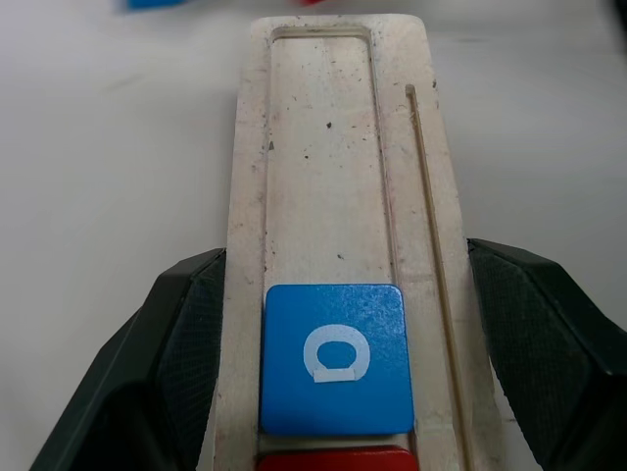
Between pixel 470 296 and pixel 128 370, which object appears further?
pixel 470 296

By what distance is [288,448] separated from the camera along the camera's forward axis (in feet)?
0.262

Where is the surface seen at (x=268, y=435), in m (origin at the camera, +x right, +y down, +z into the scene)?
(-0.010, 0.042, 0.081)

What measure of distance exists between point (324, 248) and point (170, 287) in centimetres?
4.1

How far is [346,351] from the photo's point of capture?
8.5cm

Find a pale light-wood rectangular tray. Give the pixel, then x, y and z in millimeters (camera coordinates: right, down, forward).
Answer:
(333,147), at (5, -26, 115)

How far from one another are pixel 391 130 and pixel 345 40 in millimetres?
40

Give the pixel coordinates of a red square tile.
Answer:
(333, 459)

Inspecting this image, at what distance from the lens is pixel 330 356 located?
0.085m

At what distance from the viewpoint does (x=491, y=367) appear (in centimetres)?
8.7

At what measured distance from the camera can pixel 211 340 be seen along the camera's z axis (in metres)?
0.084

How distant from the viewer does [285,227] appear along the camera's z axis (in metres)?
0.104

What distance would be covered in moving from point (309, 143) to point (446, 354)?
2.72 inches

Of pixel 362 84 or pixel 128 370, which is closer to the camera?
pixel 128 370

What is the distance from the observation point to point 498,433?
8.0cm

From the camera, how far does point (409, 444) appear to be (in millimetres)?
82

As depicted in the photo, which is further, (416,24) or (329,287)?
(416,24)

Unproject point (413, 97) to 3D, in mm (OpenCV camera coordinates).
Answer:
(31, -44, 121)
